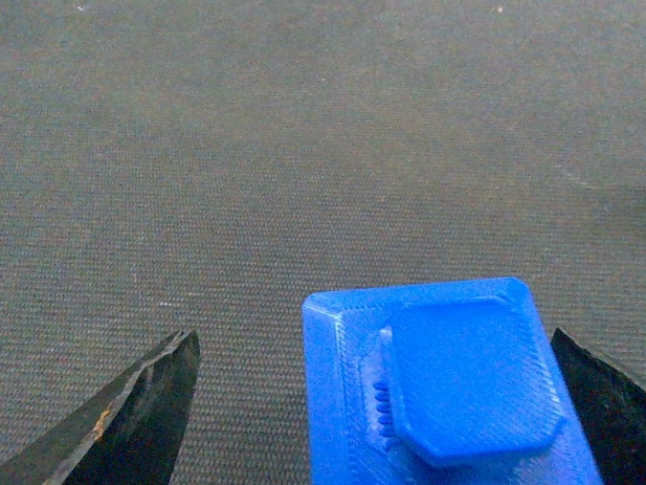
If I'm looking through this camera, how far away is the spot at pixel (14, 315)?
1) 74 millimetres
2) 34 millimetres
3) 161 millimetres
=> 3)
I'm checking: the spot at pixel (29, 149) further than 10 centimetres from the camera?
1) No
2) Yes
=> 2)
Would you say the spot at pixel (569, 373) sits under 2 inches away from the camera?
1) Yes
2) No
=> 2)
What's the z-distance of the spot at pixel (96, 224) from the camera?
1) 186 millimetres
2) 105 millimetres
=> 1)
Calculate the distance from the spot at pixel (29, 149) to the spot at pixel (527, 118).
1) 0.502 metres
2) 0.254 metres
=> 2)
